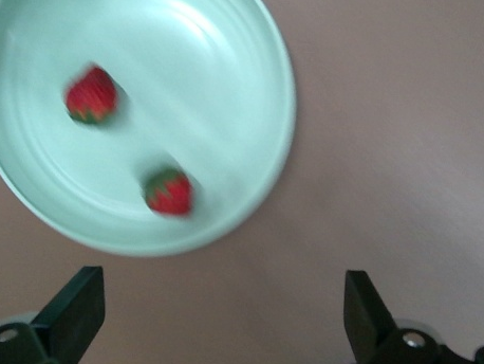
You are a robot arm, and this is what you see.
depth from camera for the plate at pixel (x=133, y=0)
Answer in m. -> I'd estimate 0.256 metres.
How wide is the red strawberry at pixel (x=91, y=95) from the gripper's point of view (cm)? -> 3.4 centimetres
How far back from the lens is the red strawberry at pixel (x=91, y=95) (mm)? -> I'd say 251 millimetres.
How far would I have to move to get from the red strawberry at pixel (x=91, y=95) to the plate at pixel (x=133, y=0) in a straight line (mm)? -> I get 65 millimetres.
